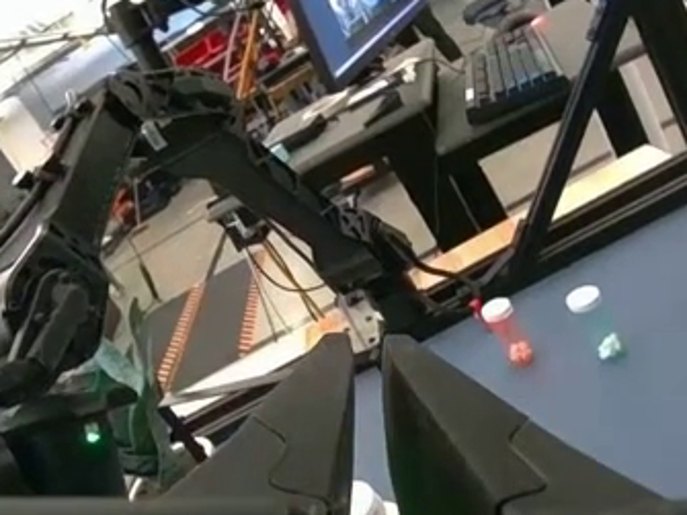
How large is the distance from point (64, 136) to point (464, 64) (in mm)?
1108

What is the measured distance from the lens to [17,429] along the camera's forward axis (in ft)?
0.93

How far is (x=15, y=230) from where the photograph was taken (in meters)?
0.35

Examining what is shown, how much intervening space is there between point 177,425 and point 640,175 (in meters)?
0.56

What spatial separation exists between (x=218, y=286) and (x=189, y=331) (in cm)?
48.0

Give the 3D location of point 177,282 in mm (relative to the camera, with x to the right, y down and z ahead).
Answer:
(-1113, 162, 4377)

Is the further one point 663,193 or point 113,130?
point 663,193

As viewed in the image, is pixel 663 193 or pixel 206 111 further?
pixel 663 193

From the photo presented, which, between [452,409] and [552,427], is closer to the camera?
[452,409]

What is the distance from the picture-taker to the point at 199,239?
4818mm

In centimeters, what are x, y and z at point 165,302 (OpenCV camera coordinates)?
(-117.6, 29.4, 430.4)

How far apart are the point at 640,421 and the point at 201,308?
356.9cm

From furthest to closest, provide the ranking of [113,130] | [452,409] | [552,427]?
[552,427] → [113,130] → [452,409]

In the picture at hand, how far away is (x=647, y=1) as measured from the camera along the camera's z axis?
62.7 centimetres

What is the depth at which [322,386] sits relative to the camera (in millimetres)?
84

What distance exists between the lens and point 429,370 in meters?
0.09

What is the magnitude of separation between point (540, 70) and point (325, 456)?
1.08 metres

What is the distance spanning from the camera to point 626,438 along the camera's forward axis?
0.48m

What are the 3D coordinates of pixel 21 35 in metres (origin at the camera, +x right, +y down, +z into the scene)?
(-2.227, -1.530, 4.419)

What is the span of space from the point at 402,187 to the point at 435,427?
1.18 m

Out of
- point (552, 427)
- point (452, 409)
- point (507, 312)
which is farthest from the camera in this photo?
point (507, 312)

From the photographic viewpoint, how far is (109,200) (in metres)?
0.38

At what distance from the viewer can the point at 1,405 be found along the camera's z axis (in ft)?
0.89
